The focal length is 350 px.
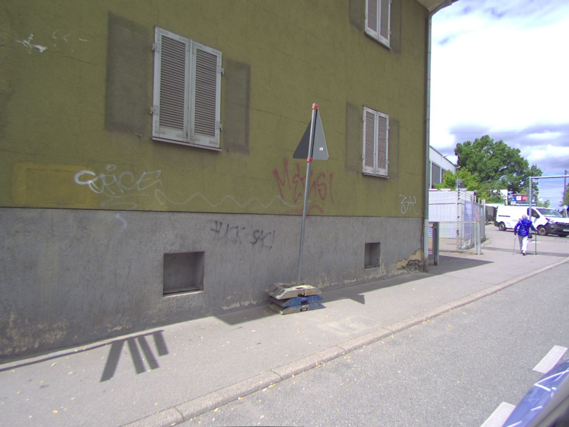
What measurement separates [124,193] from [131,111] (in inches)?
36.2

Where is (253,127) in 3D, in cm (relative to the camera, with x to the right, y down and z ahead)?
(-48, -123, 524)

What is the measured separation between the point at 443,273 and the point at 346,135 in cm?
438

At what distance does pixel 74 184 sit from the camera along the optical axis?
3.57 m

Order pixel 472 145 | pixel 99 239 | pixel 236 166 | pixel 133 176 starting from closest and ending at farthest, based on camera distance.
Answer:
pixel 99 239
pixel 133 176
pixel 236 166
pixel 472 145

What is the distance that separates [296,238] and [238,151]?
1.74m

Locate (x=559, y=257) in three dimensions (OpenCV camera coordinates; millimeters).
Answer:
(9681, 1471, 13117)

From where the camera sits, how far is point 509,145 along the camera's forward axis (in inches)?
2908

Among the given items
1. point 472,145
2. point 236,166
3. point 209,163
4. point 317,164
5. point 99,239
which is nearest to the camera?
point 99,239

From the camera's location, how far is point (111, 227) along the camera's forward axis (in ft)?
12.6

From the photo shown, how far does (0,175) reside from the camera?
3.14 metres

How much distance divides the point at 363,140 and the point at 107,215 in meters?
5.12

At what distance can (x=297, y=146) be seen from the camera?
5.81 meters

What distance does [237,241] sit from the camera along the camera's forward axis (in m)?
5.08

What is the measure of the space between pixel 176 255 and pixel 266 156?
1.97m

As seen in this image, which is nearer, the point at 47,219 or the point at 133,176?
the point at 47,219

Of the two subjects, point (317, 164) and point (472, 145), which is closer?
point (317, 164)

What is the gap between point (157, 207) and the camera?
4.22 metres

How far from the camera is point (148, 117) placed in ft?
13.6

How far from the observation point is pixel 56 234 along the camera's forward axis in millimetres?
3475

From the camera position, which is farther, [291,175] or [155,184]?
[291,175]

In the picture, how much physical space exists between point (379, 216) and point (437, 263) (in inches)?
144

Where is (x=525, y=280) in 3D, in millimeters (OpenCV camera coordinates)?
(5558, 1481, 8546)
